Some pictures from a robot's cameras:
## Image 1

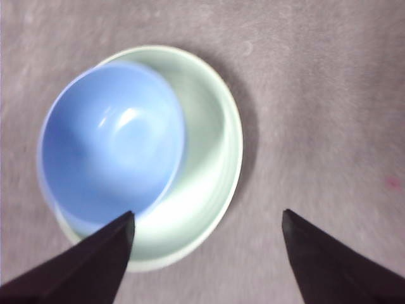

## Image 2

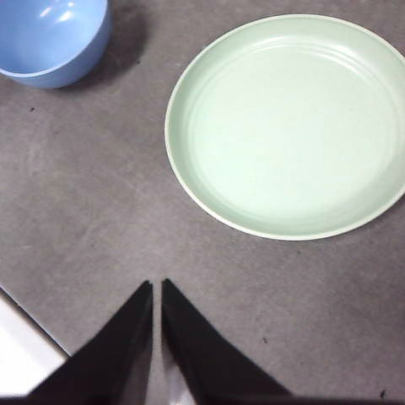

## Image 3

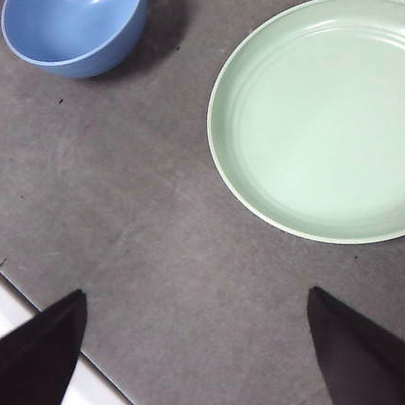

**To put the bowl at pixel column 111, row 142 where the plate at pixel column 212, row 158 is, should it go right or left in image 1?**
right

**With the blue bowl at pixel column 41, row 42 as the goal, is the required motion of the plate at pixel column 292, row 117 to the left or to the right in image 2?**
left

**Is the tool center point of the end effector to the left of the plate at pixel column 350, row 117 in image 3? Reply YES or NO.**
YES

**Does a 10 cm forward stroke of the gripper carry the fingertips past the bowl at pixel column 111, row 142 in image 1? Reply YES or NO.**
NO

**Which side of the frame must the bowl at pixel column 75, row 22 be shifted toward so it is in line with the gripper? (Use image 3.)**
right

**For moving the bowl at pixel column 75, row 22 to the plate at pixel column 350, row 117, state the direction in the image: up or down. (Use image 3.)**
down

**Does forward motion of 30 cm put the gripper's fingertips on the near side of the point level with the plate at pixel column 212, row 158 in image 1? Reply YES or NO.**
NO

